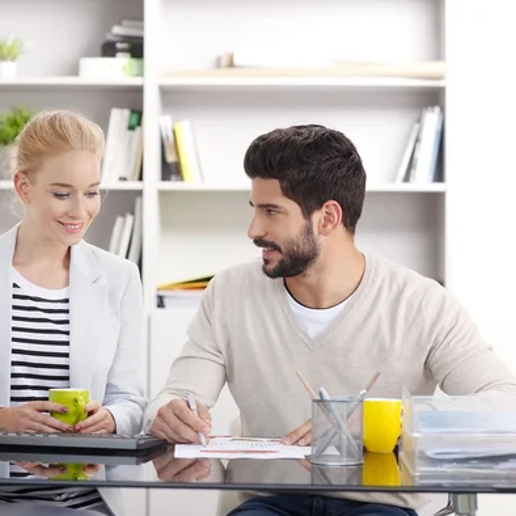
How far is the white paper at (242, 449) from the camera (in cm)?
188.6
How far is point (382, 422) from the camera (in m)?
1.90
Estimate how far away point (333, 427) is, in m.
1.75
